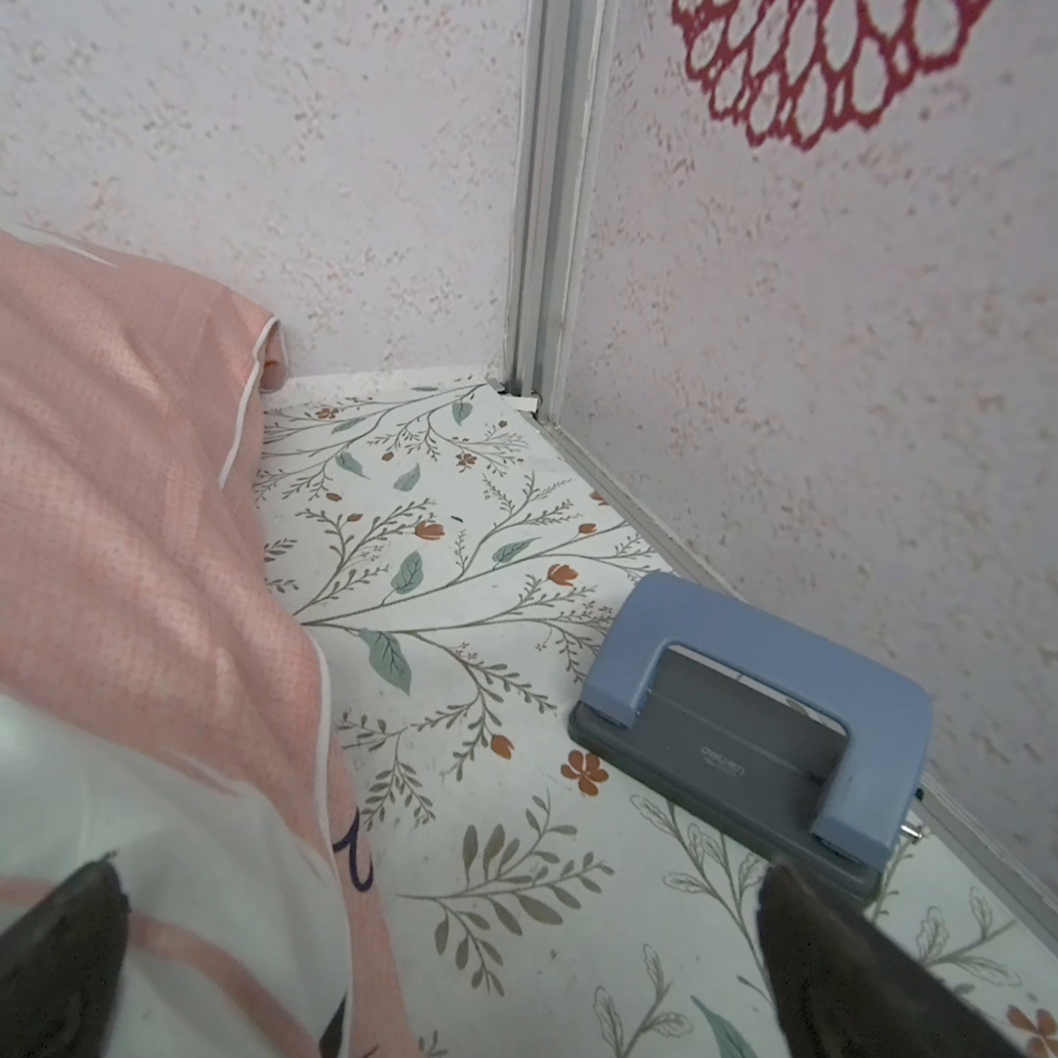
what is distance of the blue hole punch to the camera 23cm.
